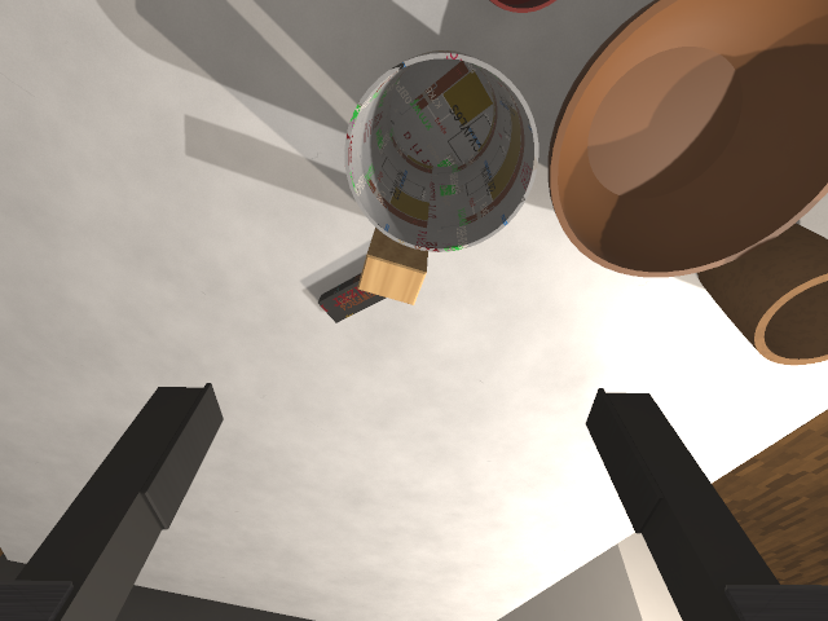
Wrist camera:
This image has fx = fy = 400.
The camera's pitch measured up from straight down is 37°.
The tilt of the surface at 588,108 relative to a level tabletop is 40°.
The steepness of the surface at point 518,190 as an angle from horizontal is 87°.
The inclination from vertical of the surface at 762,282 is 1°.
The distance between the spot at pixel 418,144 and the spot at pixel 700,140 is 14 cm.
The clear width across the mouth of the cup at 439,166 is 6 cm.
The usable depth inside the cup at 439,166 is 9 cm.
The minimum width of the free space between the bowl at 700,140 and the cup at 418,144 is 2 cm.
